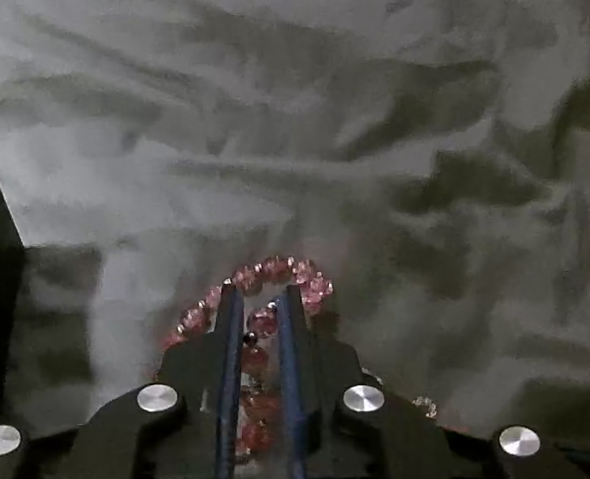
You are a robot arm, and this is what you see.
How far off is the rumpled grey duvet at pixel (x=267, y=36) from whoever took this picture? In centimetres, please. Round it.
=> 22 centimetres
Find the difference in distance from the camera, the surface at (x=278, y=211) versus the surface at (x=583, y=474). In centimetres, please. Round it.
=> 11 centimetres
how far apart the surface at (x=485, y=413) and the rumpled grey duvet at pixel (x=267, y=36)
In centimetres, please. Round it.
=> 18 centimetres
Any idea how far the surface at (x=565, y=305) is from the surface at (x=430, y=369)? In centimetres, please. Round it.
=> 6 centimetres
